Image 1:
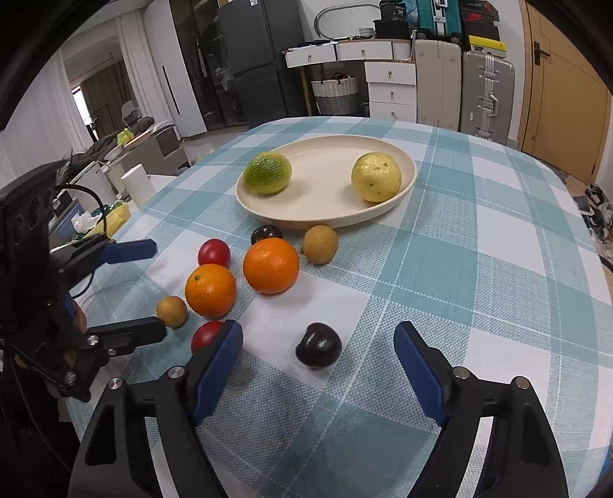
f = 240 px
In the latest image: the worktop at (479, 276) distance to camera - 6.0 inches
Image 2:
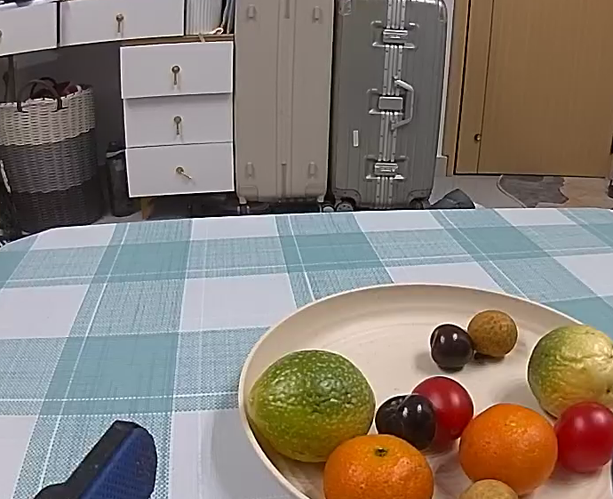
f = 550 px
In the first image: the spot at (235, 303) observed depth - 6.9 inches
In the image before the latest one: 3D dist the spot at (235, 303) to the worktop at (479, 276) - 7.7 inches
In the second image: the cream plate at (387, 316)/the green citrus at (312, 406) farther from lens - the cream plate
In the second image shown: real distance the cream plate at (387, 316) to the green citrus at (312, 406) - 6.1 inches
